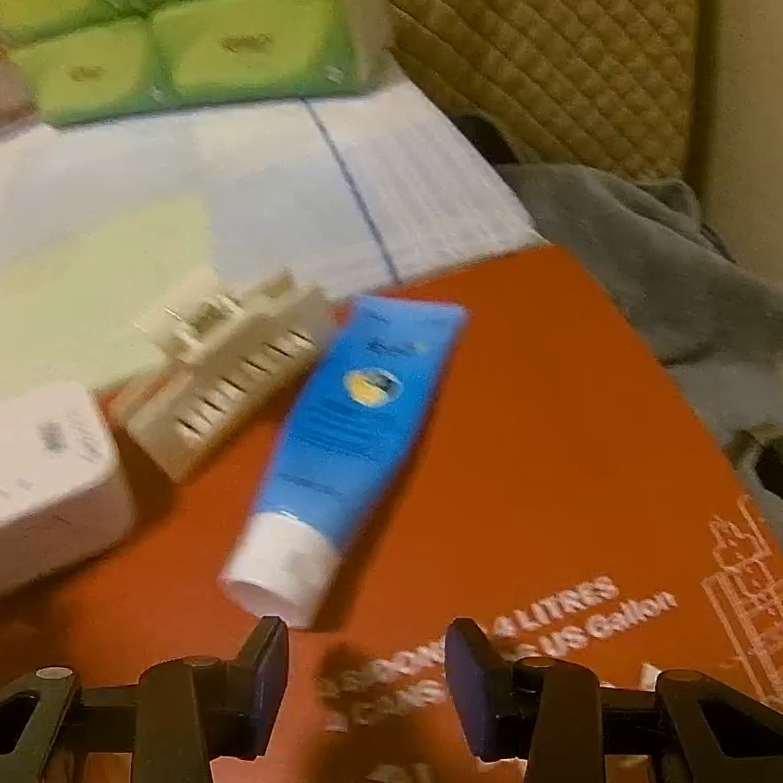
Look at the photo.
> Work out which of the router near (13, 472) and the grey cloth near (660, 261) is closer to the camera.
The router.
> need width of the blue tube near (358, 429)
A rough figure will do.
0.04 meters.
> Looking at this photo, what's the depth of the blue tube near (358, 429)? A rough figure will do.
0.22 meters.
